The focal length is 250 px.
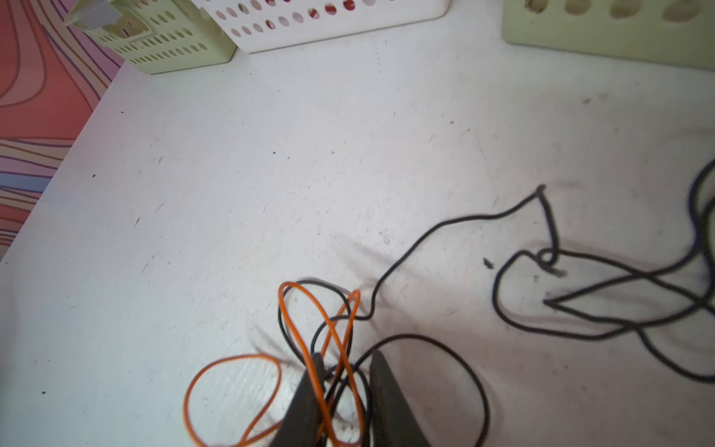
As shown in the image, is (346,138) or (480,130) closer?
(480,130)

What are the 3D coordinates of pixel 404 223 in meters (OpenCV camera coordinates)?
(0.031, 0.001, 0.126)

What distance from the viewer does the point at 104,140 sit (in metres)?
0.36

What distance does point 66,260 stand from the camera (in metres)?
0.29

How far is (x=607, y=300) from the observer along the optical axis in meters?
0.09

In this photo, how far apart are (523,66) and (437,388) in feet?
0.48

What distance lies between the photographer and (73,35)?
1.391 feet

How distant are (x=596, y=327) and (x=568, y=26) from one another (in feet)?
0.37

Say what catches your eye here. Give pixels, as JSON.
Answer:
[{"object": "thin orange cord", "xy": [239, 357]}, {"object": "thin black cord", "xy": [464, 219]}]

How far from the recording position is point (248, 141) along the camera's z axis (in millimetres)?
205

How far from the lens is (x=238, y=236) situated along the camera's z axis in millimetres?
176

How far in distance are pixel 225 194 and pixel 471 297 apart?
18.0cm

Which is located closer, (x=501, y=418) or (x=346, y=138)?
(x=501, y=418)

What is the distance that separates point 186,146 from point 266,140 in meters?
0.11

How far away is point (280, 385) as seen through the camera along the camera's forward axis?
12.8cm

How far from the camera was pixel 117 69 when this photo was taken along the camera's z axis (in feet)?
1.56

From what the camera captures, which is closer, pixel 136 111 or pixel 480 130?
pixel 480 130

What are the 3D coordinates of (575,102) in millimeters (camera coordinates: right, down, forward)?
(102, -49, 109)
